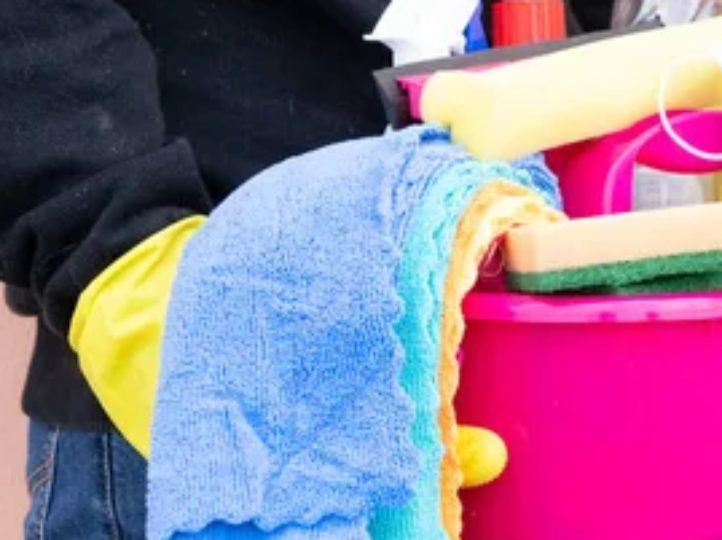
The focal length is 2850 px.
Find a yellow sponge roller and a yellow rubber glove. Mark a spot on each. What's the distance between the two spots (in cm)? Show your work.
Yellow sponge roller: pixel (589, 87), depth ≈ 129.2 cm
Yellow rubber glove: pixel (130, 331), depth ≈ 126.1 cm
Offset across the image ≈ 22.8 cm
Depth offset = 129.2 − 126.1 = 3.1 cm
Total distance = √(offset across the image² + depth offset²) = √(22.8² + 3.1²) = 23.0 cm
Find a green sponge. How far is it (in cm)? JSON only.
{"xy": [629, 248], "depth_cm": 119.6}
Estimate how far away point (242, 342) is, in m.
1.167
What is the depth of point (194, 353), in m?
1.169
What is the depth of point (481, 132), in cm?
125.8
